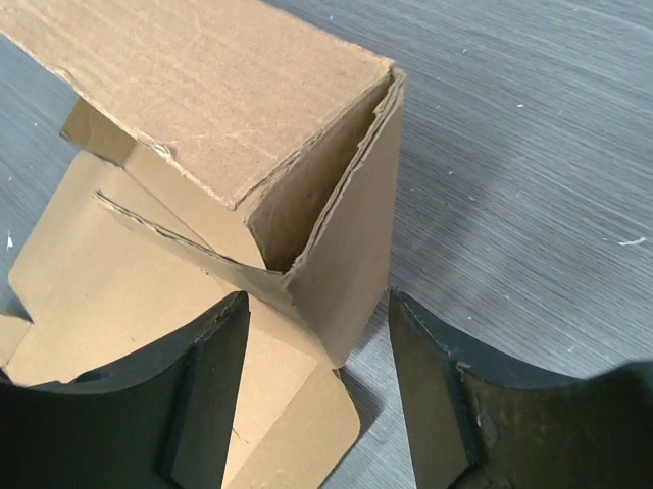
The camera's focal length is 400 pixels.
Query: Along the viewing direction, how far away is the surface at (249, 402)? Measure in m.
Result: 0.268 m
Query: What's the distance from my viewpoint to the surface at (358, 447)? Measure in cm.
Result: 26.4 cm
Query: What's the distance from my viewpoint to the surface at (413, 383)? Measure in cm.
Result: 10.8 cm
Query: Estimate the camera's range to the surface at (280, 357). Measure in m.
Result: 0.264 m
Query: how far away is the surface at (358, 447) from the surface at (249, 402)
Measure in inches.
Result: 3.1 in
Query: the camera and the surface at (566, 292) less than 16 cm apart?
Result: No
